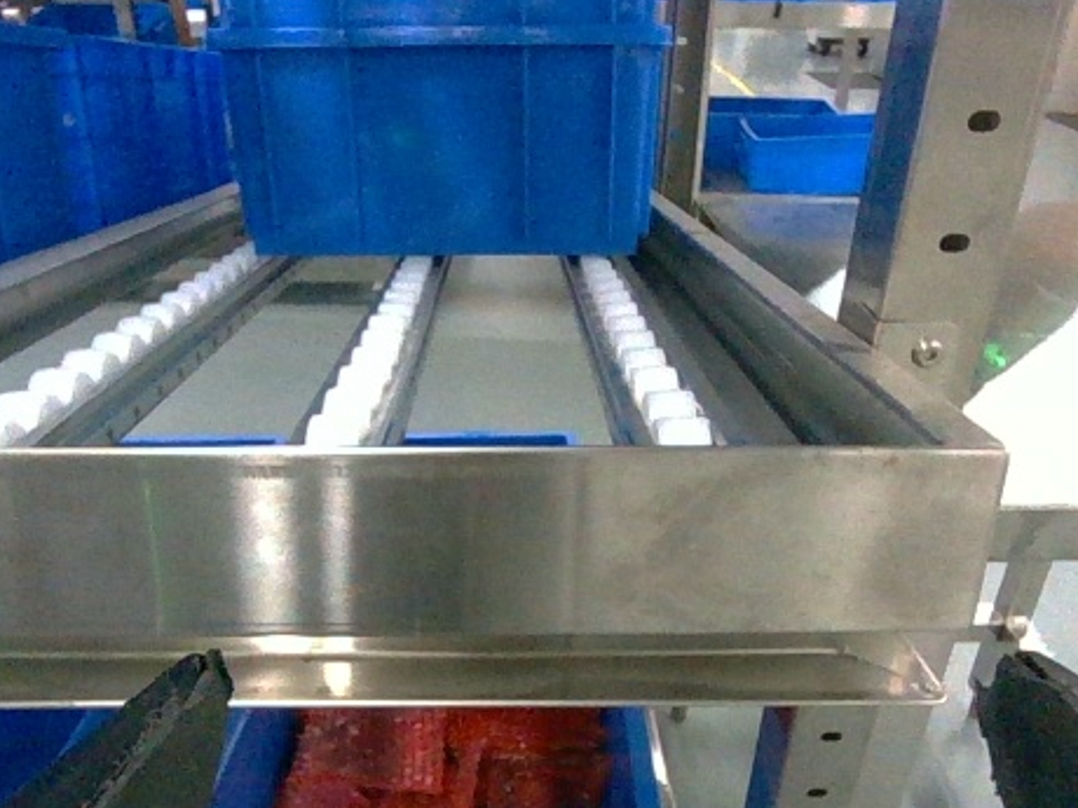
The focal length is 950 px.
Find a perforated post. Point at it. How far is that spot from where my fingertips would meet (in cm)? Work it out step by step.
Where the fingertips would meet: at (600, 677), depth: about 10.1 cm
Perforated post: at (936, 99), depth: about 35.9 cm
Ahead = object depth - fingertip depth = 35.9 - 10.1 = 25.8 cm
Right of the fingertips: about 15.1 cm
Down from the fingertips: about -16.2 cm
Straight-line distance = sqrt(ahead^2 + right^2 + down^2) = sqrt(25.8^2 + 15.1^2 + (-16.2)^2) = 34.0 cm
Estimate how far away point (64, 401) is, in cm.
44.0
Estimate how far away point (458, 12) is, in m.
0.682
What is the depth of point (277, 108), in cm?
70.9
